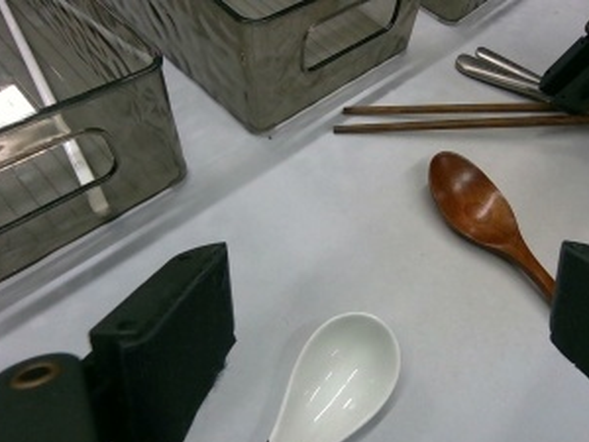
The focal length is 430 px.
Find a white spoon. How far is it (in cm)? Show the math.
Pixel: (336, 387)
Endpoints: (290, 381), (367, 420)
Apparent span = sqrt((367 - 290)**2 + (420 - 381)**2) = 86 px
Actual span ~ 3.7 cm
Distance from the camera = focal length * actual span / apparent span = 430 * 3.7 / 86 = 18.5 cm
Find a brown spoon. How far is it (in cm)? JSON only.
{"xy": [483, 215], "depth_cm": 23.6}
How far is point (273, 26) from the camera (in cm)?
20.4
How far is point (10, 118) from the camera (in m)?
0.237
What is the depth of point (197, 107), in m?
0.265
